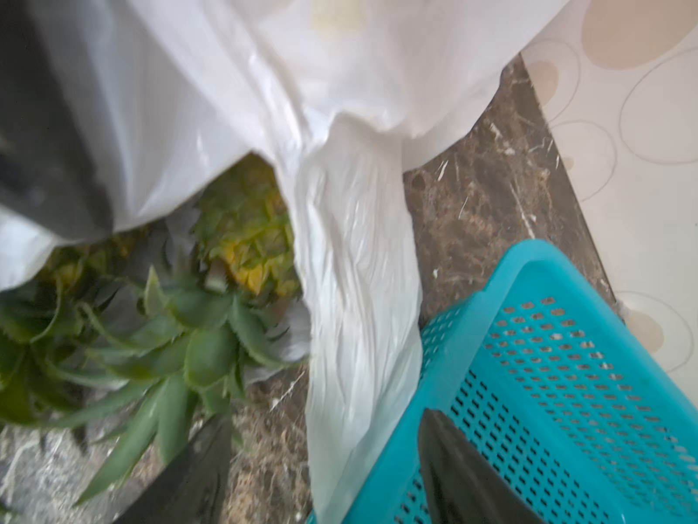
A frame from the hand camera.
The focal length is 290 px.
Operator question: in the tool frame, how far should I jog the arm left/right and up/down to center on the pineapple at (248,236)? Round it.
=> 4 cm to the left; 3 cm up
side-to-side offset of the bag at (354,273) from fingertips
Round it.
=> 1 cm to the right
